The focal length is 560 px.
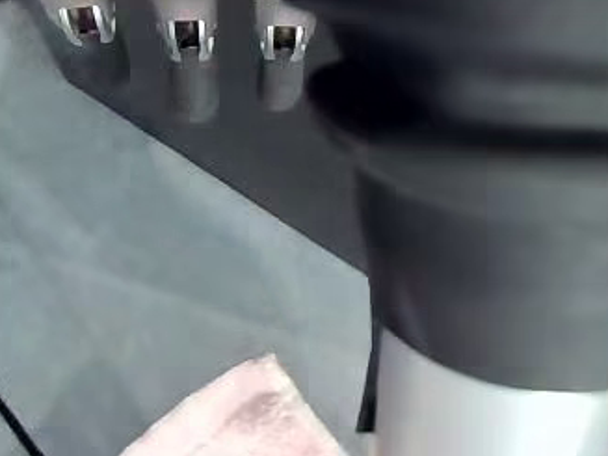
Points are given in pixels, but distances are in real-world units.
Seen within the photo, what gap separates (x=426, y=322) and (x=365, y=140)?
0.099 ft

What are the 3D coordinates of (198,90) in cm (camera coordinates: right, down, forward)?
(-3.0, -4.0, 15.7)

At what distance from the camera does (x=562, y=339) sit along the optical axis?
0.08m

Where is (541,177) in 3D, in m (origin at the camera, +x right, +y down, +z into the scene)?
(0.026, -0.006, 0.064)

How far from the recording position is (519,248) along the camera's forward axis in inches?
2.80

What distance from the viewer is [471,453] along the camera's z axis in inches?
3.74

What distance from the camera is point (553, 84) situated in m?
0.06

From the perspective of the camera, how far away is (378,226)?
0.08 meters

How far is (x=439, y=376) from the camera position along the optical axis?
0.09 metres

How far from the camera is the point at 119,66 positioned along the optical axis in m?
0.15

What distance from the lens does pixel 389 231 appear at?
3.21 inches

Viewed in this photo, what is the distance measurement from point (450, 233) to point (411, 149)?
1.3 centimetres

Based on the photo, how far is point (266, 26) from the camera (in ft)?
0.42

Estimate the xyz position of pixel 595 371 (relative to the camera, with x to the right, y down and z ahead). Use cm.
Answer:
(4.1, 2.0, 8.5)

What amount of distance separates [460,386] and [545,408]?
1.2 cm
